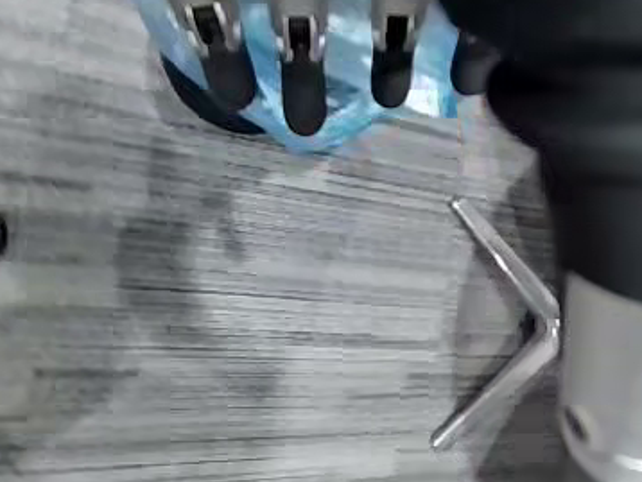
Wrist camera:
Is the spot at pixel (350, 353) at a shallower depth than the spot at pixel (153, 137)?
A: No
B: Yes
A
Could you figure out which of the spot at pixel (43, 475) and the spot at pixel (334, 305) is farther away?
A: the spot at pixel (43, 475)
B: the spot at pixel (334, 305)
B
How far is the spot at pixel (298, 248) from where the picture was taken?
A: 39.5 inches
B: 62.4 inches
C: 25.0 inches
D: 98.4 inches
C
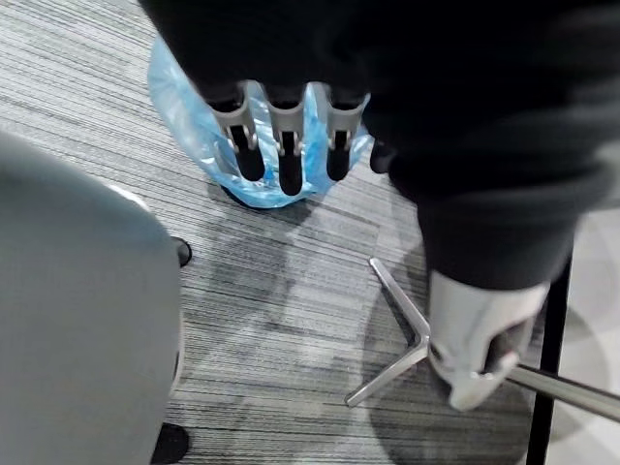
Is the spot at pixel (97, 403) at a shallower depth than the spot at pixel (358, 327)?
A: Yes
B: No
A
Could you figure out which of the spot at pixel (36, 51) and the spot at pixel (364, 445) is farther away?
A: the spot at pixel (364, 445)
B: the spot at pixel (36, 51)
A
How far is the spot at pixel (308, 234) from where the picture was taken?
A: 25.1 inches
B: 54.6 inches
A
